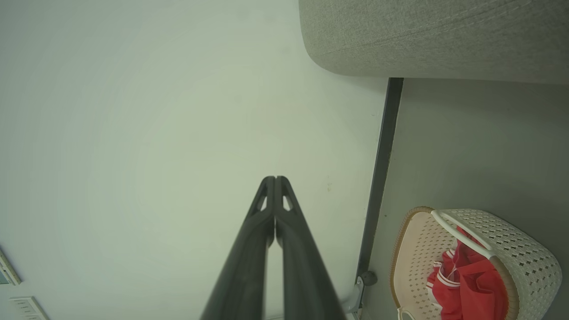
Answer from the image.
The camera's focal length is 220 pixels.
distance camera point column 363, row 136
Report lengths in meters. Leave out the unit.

0.665

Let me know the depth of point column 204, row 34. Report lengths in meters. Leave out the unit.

0.479

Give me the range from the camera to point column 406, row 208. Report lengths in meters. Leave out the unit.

0.667

